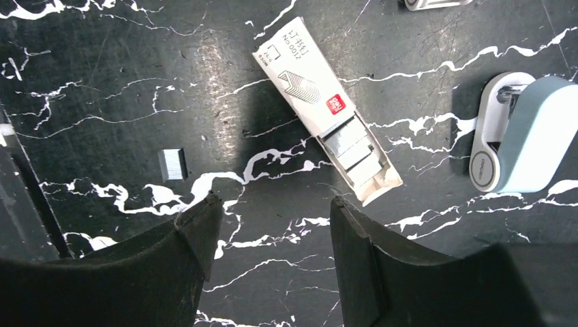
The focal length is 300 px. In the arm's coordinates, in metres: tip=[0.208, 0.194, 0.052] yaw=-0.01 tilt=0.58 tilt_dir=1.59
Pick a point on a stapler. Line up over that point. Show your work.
Stapler: pixel (526, 127)
Going straight down, the gripper lands at: (277, 175)
Error right in the picture ≈ 0.121 m
Error up in the picture ≈ 0.037 m
Picture right, in the arm's axes = (cos(yaw), sin(yaw)) = (cos(-0.01), sin(-0.01)) = (1.000, -0.010)
Picture up, in the arm's axes = (-sin(yaw), cos(yaw)) = (0.010, 1.000)
Move = error right × picture right + error up × picture up = 0.121 × (1.000, -0.010) + 0.037 × (0.010, 1.000) = (0.121, 0.036) m
Target = tip + move = (0.208, 0.194) + (0.121, 0.036) = (0.329, 0.230) m
Distance to move = √(0.121² + 0.036²) = 0.126 m
Already lined up (within 0.02 m)? 0.126 ≥ 0.02, so no
